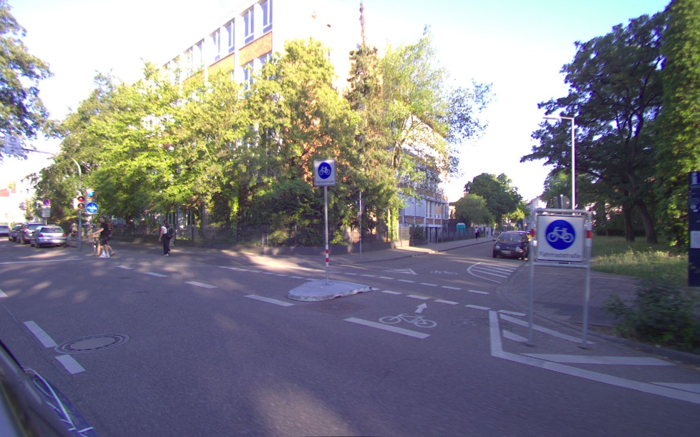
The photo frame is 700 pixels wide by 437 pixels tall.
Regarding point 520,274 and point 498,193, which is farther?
point 498,193

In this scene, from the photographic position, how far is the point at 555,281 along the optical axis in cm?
1047

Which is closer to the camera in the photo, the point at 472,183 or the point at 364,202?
the point at 364,202

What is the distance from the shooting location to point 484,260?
18.7 metres

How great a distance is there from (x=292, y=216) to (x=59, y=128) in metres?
24.3

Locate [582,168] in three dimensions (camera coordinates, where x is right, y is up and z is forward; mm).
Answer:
(19162, 3800, 29240)

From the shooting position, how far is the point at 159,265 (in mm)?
14151

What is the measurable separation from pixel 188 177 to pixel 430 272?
1590 cm

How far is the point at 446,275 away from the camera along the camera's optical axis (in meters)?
11.9

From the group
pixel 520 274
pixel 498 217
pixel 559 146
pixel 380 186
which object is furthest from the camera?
pixel 498 217

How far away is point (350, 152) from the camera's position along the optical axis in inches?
747

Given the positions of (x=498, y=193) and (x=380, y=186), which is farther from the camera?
(x=498, y=193)

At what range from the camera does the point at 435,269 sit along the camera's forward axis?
44.7ft

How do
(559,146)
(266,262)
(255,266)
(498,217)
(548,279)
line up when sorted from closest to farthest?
(548,279)
(255,266)
(266,262)
(559,146)
(498,217)

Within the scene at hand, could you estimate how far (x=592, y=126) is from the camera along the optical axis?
3028 centimetres

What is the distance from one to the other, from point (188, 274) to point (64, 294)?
382cm

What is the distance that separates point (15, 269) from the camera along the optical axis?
12660 mm

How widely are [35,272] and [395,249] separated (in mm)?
19490

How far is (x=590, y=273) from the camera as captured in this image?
40.1 ft

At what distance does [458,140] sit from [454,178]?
447 cm

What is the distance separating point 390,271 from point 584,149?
76.8 feet

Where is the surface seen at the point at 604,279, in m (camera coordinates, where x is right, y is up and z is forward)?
(7.64, -1.78, 10.68)

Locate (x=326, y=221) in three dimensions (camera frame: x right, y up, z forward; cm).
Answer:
(-89, -18, 1822)
